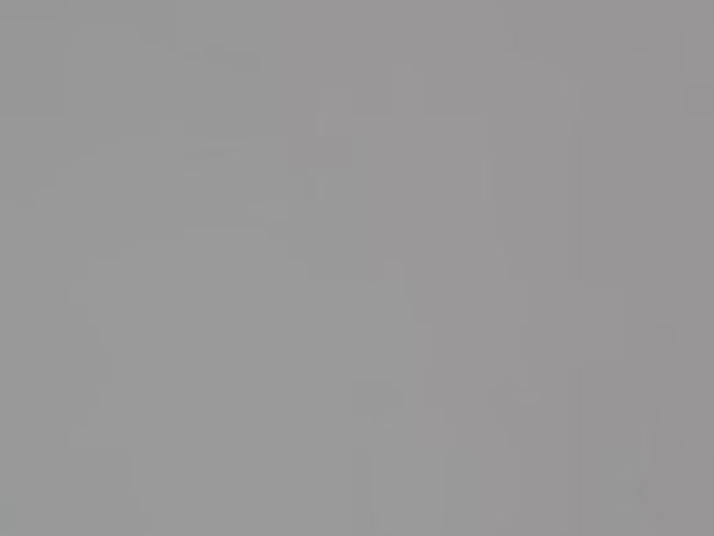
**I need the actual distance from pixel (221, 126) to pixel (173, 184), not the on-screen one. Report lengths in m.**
0.022 metres

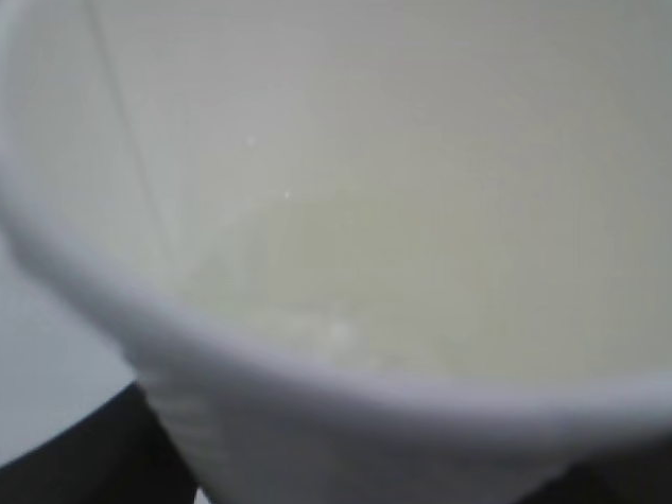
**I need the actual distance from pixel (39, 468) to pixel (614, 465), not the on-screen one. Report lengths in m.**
0.075 metres

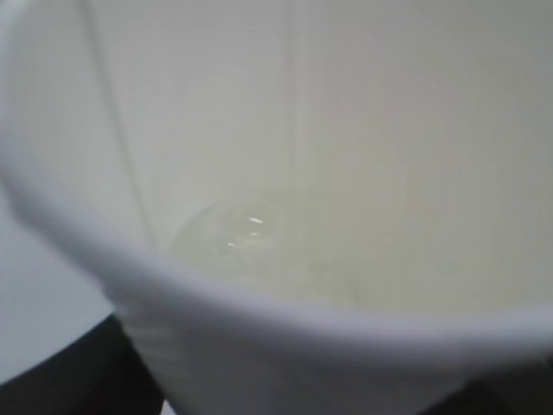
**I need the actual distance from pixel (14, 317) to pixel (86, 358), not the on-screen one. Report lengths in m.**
0.218 metres

